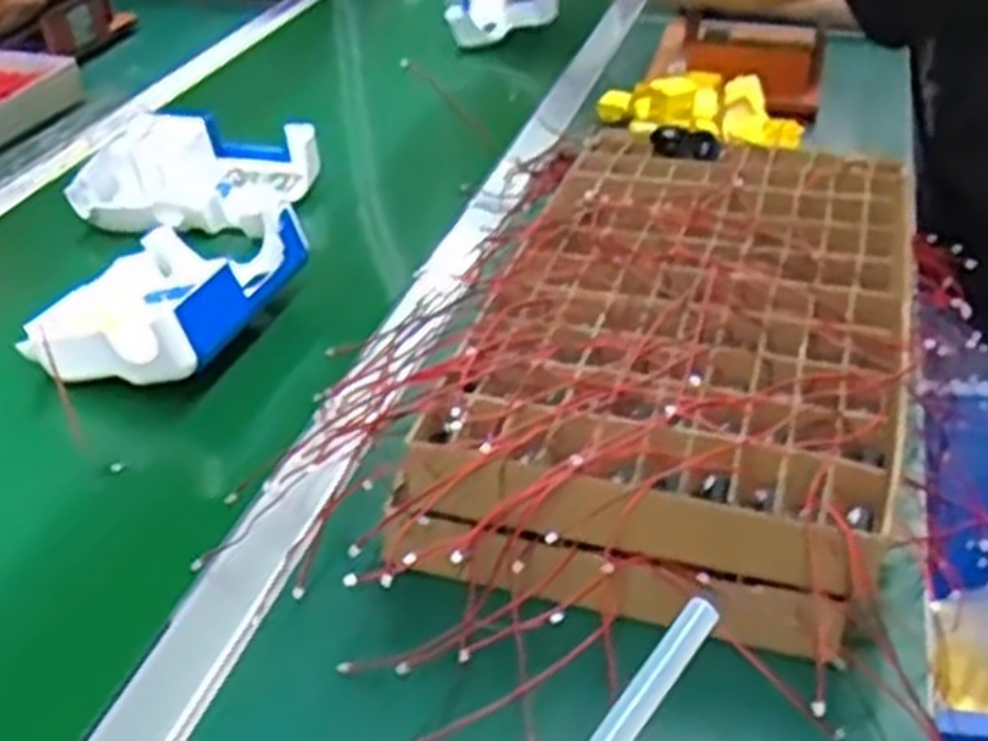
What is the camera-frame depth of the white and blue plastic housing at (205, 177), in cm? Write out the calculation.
Opposite edges: (76, 173), (315, 181)
Actual span across the line of sight ≈ 21.3 cm
Span in pixels = √((315 - 76)² + (181 - 173)²) = 239 px
Focal length ≈ 1120 px
Depth = focal length × actual span / span in pixels = 1120 × 21.3 / 239 = 99.8 cm
